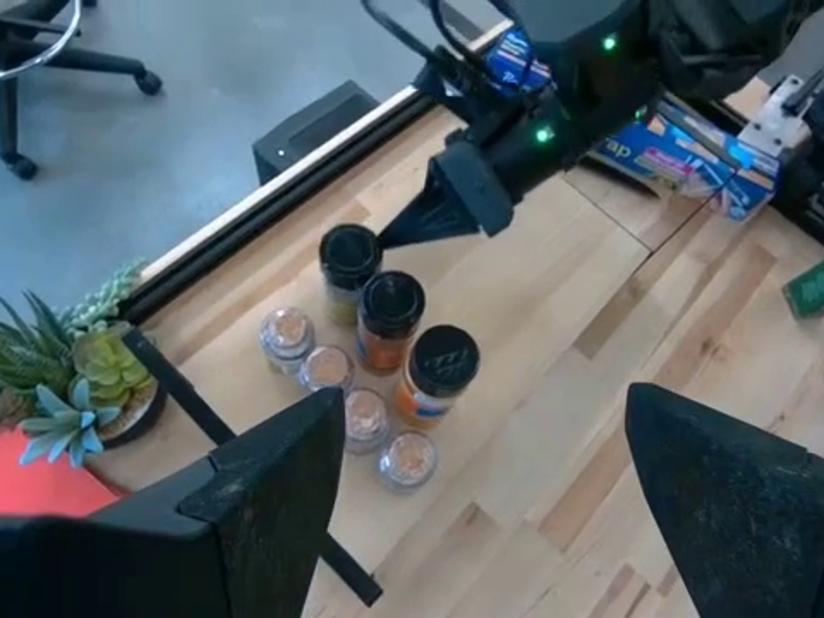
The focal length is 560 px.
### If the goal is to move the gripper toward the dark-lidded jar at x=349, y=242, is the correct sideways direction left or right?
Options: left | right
left

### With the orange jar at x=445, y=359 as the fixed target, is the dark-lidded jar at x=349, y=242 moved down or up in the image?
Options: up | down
down

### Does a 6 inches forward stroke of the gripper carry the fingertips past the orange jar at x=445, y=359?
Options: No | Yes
No

